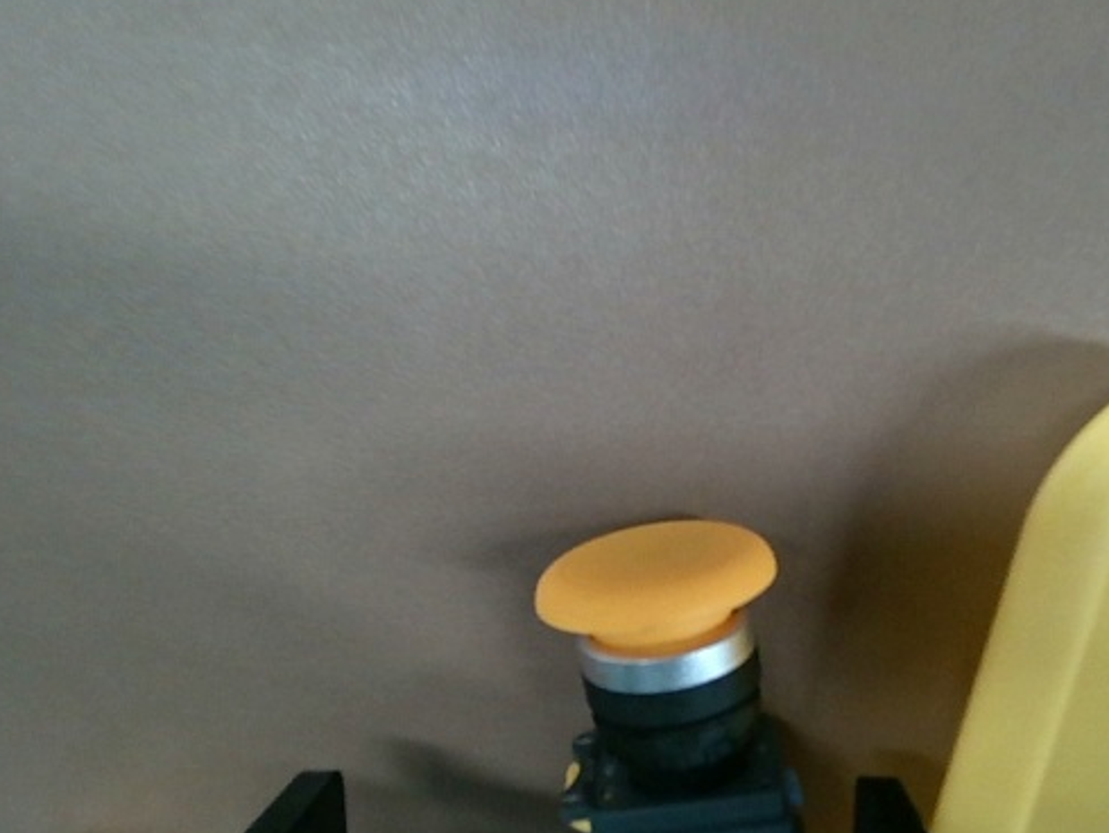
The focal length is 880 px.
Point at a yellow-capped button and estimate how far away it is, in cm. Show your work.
Location: (655, 589)
Edge pixels: (538, 609), (775, 569)
Apparent size = sqrt((775 - 538)^2 + (609 - 569)^2) = 240 px
True size ≈ 3.7 cm
Distance = focal length * true size / apparent size = 880 * 3.7 / 240 = 13.6 cm
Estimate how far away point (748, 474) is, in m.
0.157
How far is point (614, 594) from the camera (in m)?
0.134
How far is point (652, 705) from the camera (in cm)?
13.2
